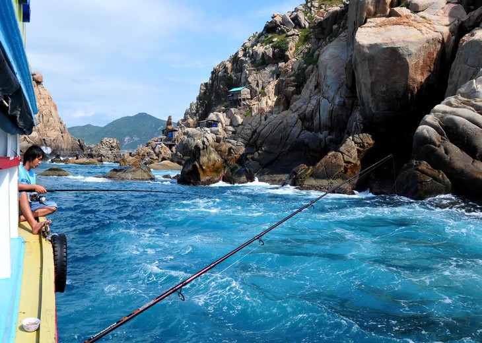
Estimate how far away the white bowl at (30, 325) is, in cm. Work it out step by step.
Endpoints: (21, 324), (40, 324)
Physical size ≈ 16.0 cm
Apparent size = 40 - 21 = 19 px
Focal length ≈ 390 px
Distance = focal length × physical size / apparent size = 390 × 16.0 / 19 = 328.4 cm
